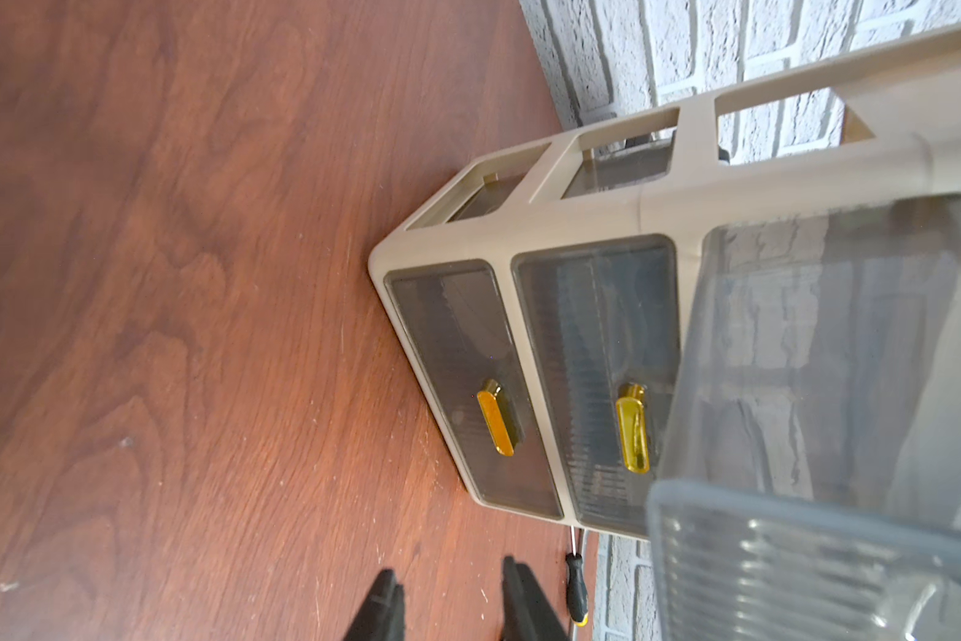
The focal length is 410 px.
Determine whether the gripper is lined up with the gold handle at (632,416) to a tolerance of 5 cm.
Answer: No
Determine whether the gripper is lined up with the top drawer at (448,298) to a tolerance of 2.8 cm.
Answer: Yes
By how much should the gripper move forward to bring its tips level with the gold handle at (632,416)? Report lengths in centimeters. Round it. Leave out the unit.
Answer: 10
